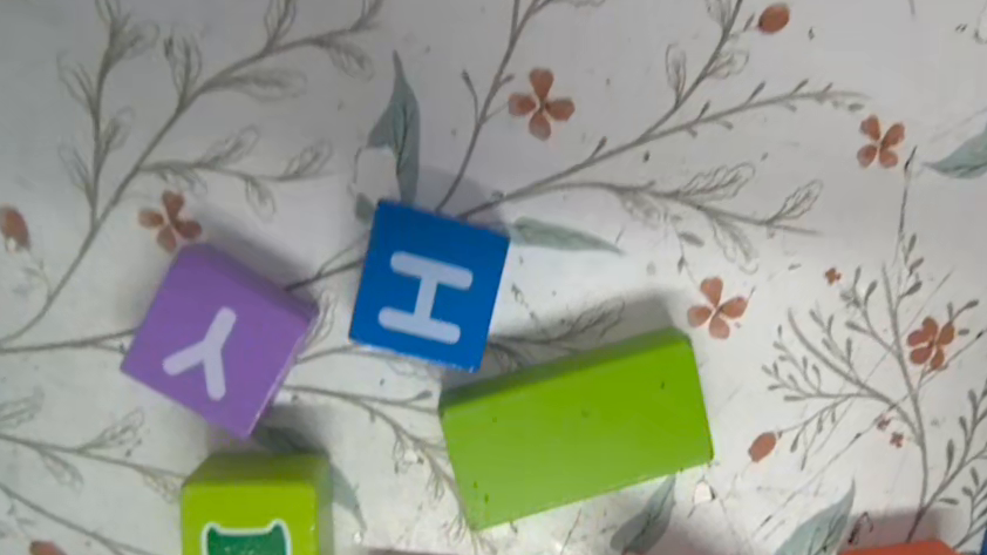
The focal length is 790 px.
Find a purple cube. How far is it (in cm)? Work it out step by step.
Pixel: (227, 325)
Endpoints: (181, 402), (255, 273)
Size in the image = √((255 − 181)² + (402 − 273)²) = 149 px
Actual size ≈ 3.1 cm
Depth = focal length × actual size / size in the image = 790 × 3.1 / 149 = 16.4 cm
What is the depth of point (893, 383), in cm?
20.7
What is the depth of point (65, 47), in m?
0.17
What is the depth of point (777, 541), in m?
0.21
